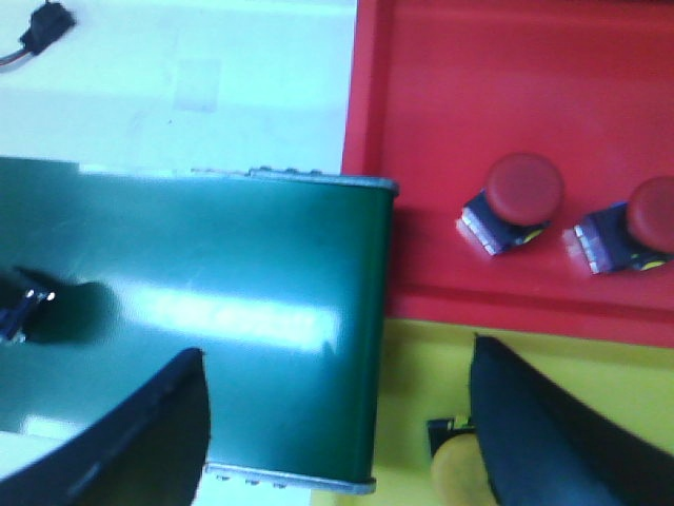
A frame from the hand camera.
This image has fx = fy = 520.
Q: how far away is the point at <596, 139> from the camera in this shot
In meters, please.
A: Approx. 0.340 meters
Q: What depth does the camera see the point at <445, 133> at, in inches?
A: Approx. 13.7 inches
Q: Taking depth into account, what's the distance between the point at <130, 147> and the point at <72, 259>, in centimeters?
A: Approx. 11.4 centimeters
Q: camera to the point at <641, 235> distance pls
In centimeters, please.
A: Approx. 25.5 centimeters
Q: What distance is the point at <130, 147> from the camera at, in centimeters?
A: Approx. 36.2 centimeters
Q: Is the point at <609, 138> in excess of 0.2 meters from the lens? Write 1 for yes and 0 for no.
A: 1
